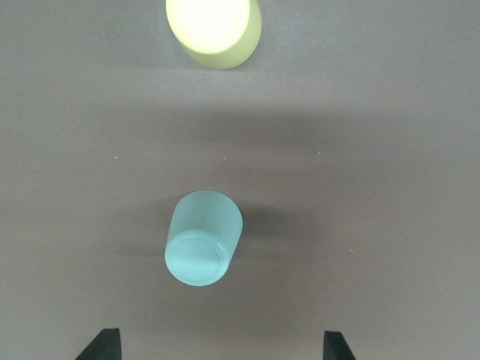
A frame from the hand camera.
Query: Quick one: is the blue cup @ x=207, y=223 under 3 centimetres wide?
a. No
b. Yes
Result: a
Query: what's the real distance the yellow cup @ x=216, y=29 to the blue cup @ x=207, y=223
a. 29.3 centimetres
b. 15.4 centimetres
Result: b
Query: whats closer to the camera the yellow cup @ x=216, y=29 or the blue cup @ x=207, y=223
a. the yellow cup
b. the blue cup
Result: a
